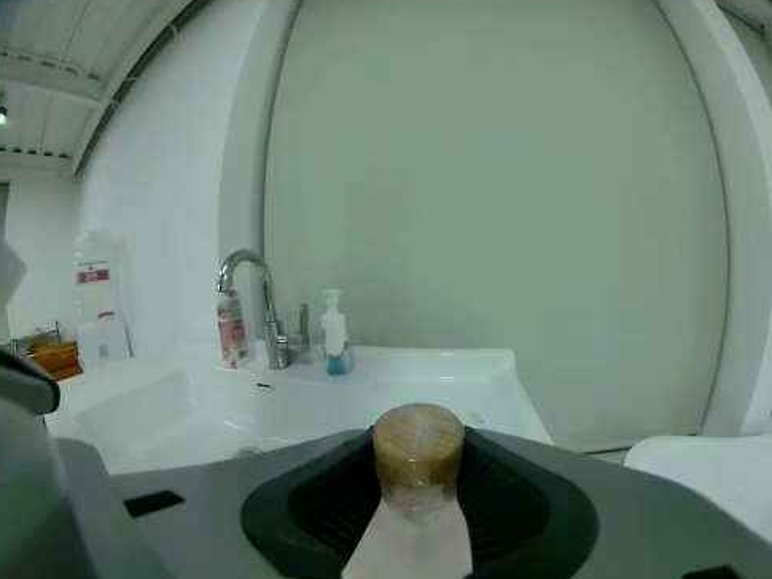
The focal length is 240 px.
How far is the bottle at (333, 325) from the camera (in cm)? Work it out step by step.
Physical size ≈ 16.9 cm
Endpoints: (328, 289), (340, 374)
Size in the image = √((340 − 328)² + (374 − 289)²) = 86 px
Depth = focal length × physical size ÷ size in the image = 240 × 16.9 ÷ 86 = 47.2 cm
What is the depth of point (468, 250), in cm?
60.9
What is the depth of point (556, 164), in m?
0.54
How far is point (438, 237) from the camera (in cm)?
61.8
